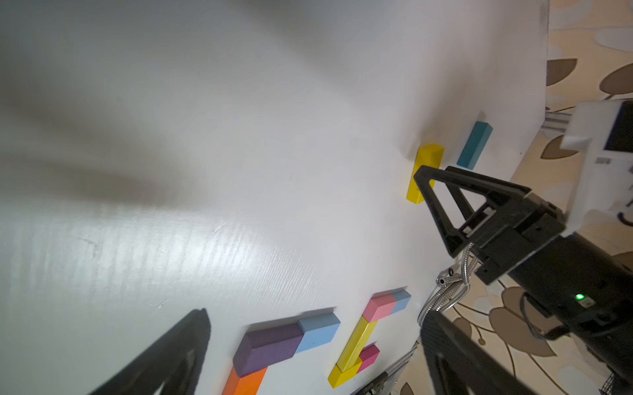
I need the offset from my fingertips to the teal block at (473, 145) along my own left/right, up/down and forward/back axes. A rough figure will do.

0.22 metres right; 0.01 metres up; 0.24 metres forward

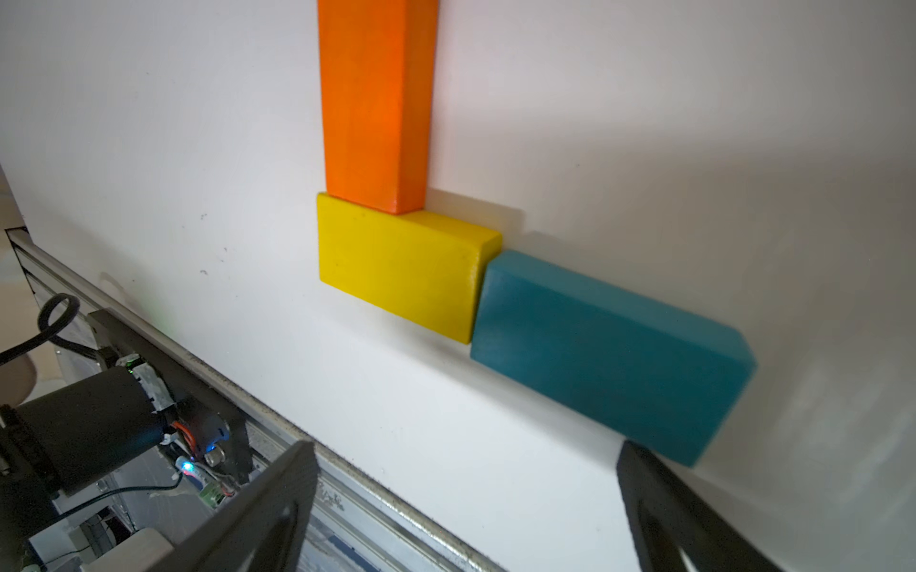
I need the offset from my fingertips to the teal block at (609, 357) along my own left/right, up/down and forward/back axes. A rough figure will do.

0.03 metres right; 0.04 metres up; 0.00 metres back

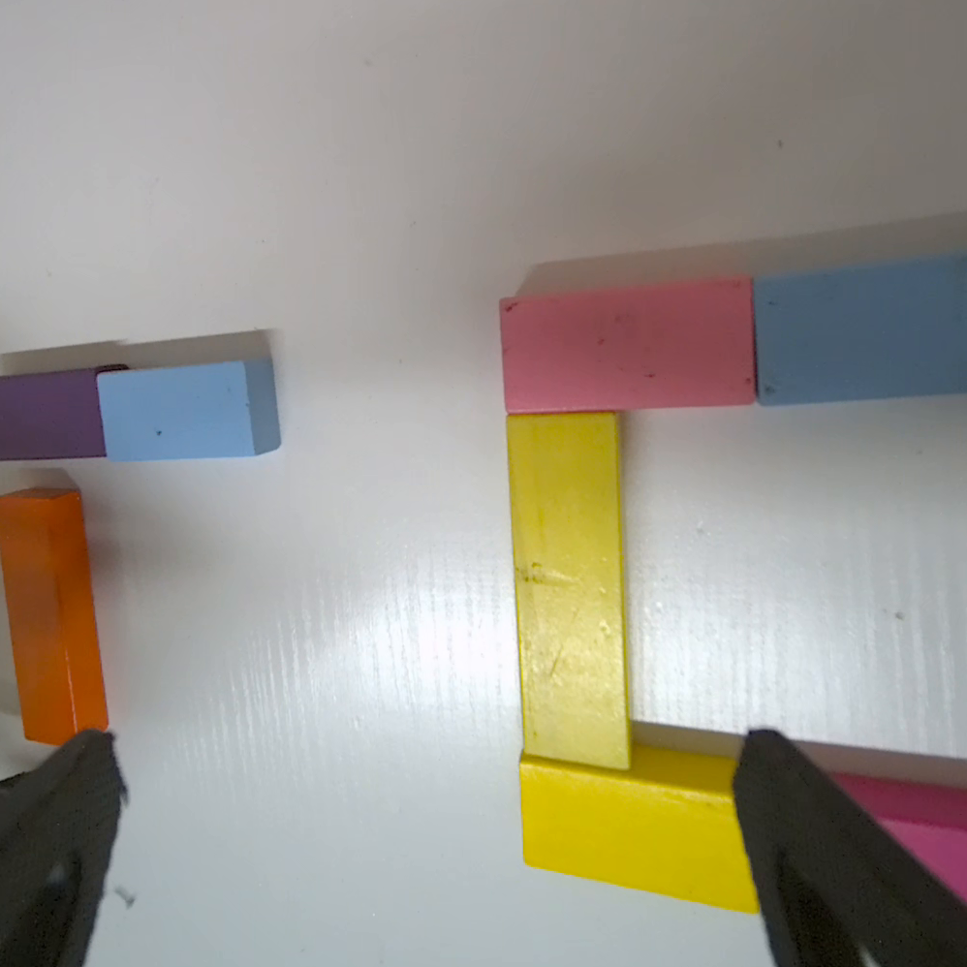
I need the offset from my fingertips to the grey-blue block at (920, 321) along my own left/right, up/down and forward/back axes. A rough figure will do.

0.11 metres right; 0.04 metres up; 0.07 metres forward

